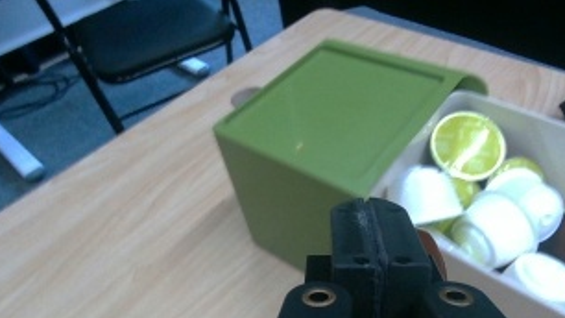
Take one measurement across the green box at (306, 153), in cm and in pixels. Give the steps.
True size ≈ 16.7 cm
Opposite edges: (246, 216), (398, 58)
Apparent size = √((398 - 246)² + (216 - 58)²) = 219 px
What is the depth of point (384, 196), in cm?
25.2
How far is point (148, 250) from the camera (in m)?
0.369
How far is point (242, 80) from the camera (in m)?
0.537
